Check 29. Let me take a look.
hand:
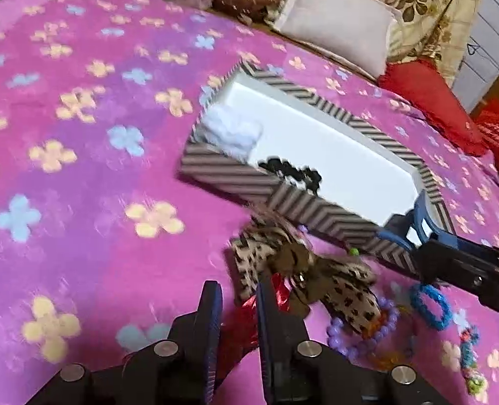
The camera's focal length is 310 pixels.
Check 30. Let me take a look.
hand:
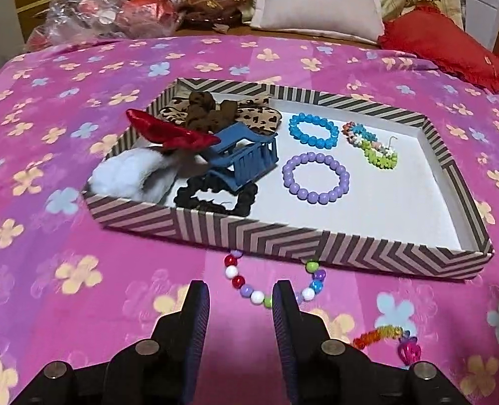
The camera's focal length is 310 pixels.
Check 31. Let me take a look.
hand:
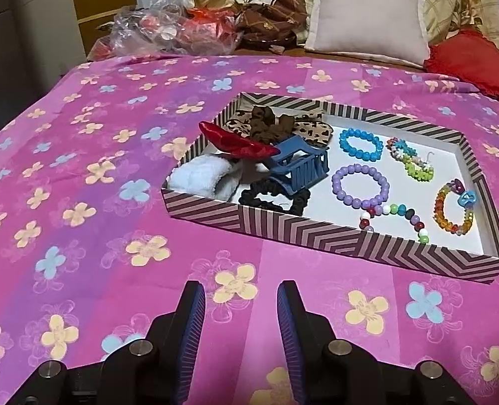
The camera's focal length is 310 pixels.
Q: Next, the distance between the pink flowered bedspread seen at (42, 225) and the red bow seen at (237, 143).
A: Roughly 9.6 inches.
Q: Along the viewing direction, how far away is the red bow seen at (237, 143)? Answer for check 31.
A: That's 11.3 inches.
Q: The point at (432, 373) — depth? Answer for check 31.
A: The depth is 2.4 inches.
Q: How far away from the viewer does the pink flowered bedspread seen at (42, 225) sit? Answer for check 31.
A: Somewhere near 11.8 inches.
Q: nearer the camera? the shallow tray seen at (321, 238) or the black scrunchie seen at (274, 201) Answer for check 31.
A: The shallow tray is in front.
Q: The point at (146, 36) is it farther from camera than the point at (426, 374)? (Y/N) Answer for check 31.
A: Y
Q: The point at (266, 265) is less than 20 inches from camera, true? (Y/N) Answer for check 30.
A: Y
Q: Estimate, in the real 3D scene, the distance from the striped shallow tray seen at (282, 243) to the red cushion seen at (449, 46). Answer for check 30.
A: Around 30.7 inches, point to point.
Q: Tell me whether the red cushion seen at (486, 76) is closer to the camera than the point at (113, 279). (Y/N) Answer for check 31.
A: N
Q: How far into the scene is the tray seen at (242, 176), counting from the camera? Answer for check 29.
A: Approximately 9.6 inches.
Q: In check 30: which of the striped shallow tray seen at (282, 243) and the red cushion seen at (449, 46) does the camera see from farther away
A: The red cushion lies farther out.
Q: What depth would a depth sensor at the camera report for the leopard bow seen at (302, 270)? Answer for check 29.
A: That's 8.6 inches.
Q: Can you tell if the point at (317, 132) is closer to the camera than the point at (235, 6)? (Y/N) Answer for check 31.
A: Y
